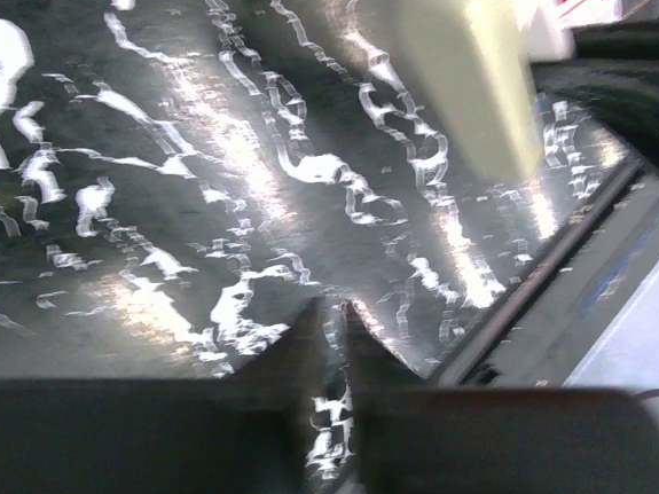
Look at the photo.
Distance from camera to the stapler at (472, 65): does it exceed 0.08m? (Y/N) Y
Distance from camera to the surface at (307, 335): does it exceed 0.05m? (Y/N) Y
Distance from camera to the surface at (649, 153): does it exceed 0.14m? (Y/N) Y
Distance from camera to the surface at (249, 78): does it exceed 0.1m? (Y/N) Y
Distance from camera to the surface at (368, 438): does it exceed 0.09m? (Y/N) N
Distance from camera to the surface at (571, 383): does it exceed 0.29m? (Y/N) Y
